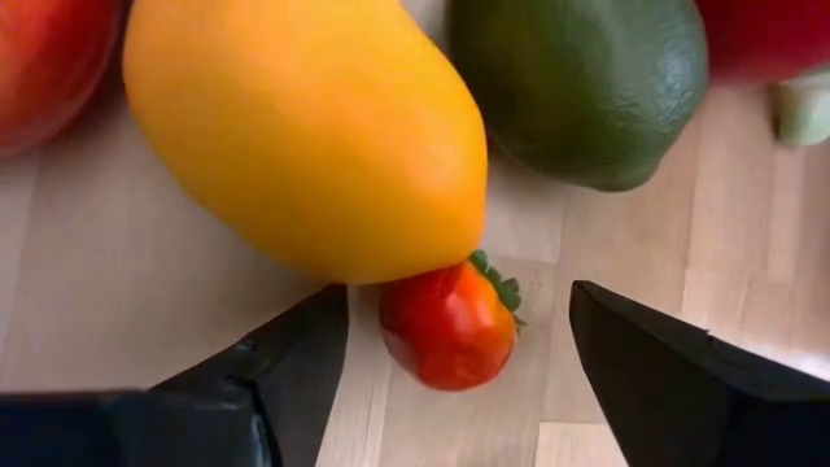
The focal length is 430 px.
**Question:** Which of the red apple at [59, 33] or the small red tomato at [448, 306] does not have the other one to its right, from the camera's view?
**Answer:** the small red tomato

**Question:** Which of the red apple at [59, 33] or the small red tomato at [448, 306] does not have the other one to its left, from the camera's view?
**Answer:** the red apple

